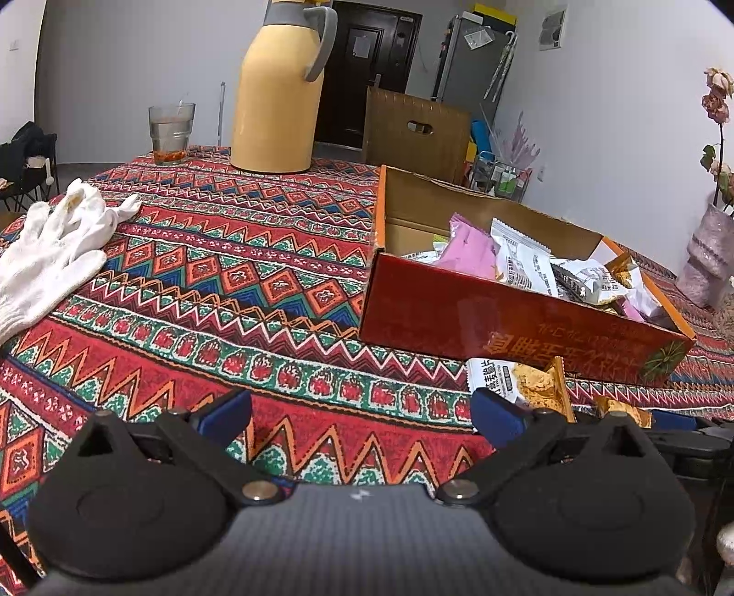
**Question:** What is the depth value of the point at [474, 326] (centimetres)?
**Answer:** About 21 centimeters

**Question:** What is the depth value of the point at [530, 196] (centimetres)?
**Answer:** About 182 centimeters

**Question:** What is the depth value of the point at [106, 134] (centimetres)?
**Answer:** About 225 centimeters

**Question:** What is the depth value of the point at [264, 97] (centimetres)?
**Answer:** About 43 centimeters

